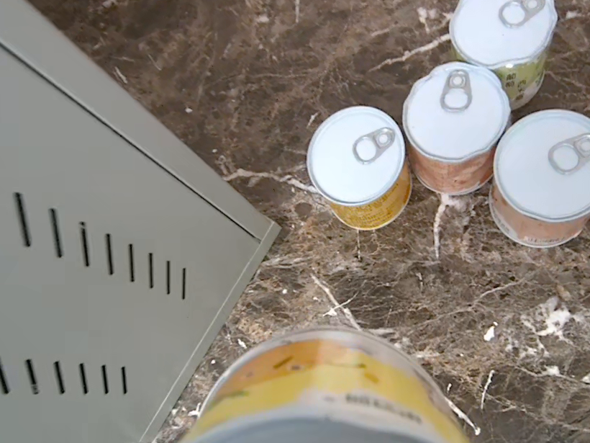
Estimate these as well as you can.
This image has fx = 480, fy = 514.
lens-to-point at x=152, y=131 distance:
27 centimeters
lens-to-point at x=509, y=432 distance:
33 centimeters
lens-to-point at x=98, y=2 distance:
60 centimeters
lens-to-point at x=178, y=372 distance:
40 centimeters
lens-to-point at x=126, y=364 distance:
34 centimeters
